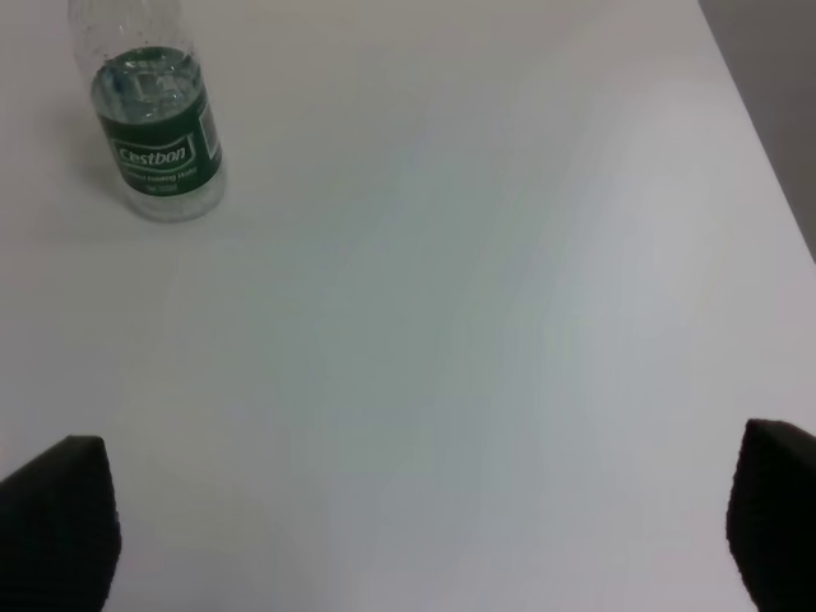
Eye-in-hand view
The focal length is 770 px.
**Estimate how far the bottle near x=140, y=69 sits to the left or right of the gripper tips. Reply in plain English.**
Taken left-right from the claw, the bottle near x=140, y=69 is located 11.9cm to the left.

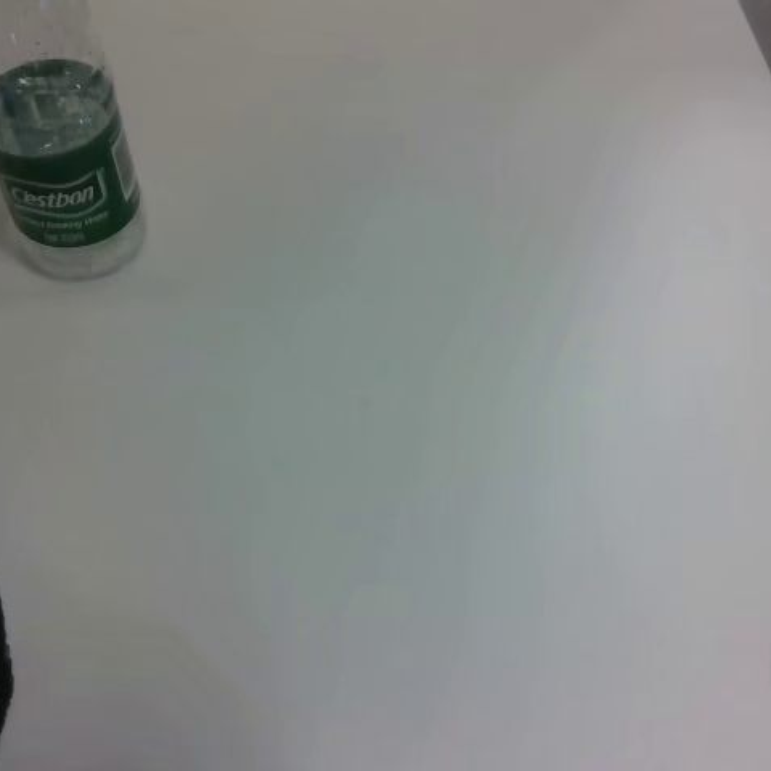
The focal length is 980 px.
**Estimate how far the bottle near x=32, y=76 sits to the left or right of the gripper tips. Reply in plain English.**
Taken left-right from the claw, the bottle near x=32, y=76 is located 12.0cm to the left.

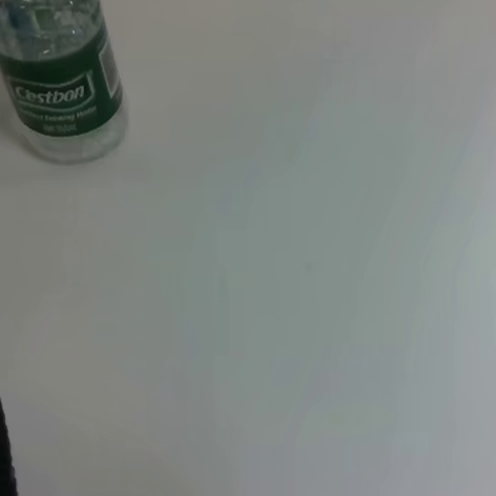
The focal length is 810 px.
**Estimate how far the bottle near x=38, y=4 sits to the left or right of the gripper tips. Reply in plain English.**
Taken left-right from the claw, the bottle near x=38, y=4 is located 11.9cm to the left.

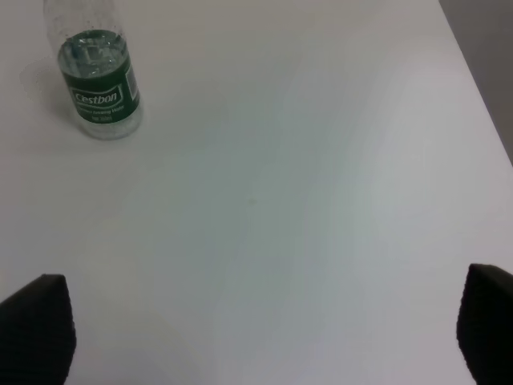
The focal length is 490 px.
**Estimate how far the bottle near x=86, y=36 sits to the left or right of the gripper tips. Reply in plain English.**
Taken left-right from the claw, the bottle near x=86, y=36 is located 12.0cm to the left.

